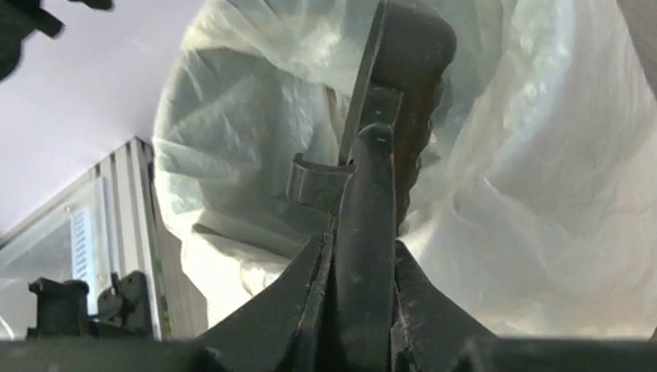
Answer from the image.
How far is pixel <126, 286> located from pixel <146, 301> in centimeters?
It's about 4.0 cm.

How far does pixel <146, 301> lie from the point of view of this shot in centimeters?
65.0 cm or so.

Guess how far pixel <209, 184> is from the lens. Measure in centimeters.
Maybe 30.0 cm.

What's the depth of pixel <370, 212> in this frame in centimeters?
13.1 cm.

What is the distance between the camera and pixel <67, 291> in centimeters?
Close to 55.3 cm.

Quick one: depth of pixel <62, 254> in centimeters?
The depth is 78.3 cm.

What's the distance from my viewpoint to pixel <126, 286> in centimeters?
About 67.4 cm from the camera.

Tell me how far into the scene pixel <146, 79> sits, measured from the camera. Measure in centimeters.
About 73.6 cm from the camera.

